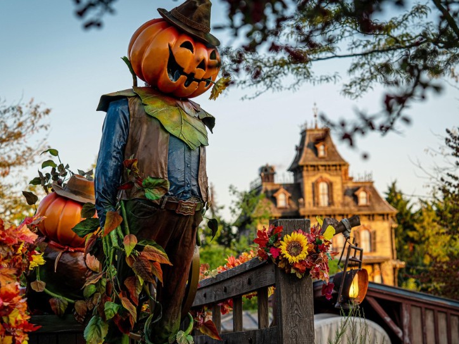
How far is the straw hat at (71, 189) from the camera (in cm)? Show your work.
Endpoints: (52, 184), (95, 199)
Physical size ≈ 34.2 cm
Size in pixels = sqrt((95 - 52)^2 + (199 - 184)^2) = 46 px
Focal length ≈ 700 px
Depth = focal length * physical size / size in pixels = 700 * 34.2 / 46 = 520.4 cm
